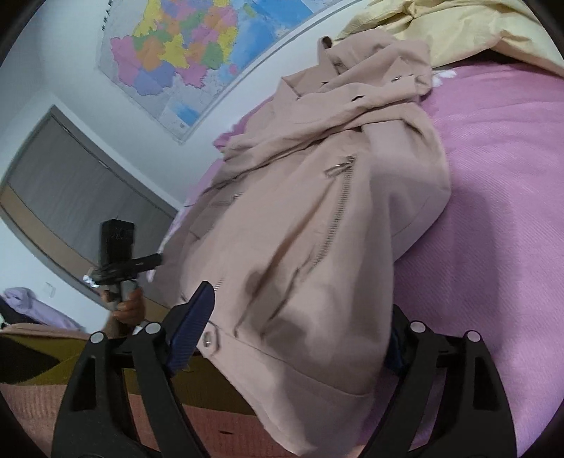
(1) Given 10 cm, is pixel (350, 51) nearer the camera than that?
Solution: No.
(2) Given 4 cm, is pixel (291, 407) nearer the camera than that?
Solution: No.
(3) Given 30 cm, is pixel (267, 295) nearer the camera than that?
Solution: Yes.
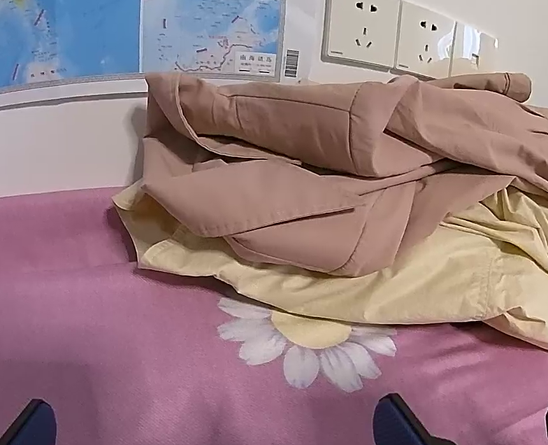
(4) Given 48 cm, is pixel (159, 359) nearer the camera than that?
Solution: Yes.
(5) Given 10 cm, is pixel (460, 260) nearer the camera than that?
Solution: No.
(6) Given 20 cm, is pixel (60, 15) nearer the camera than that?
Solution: No.
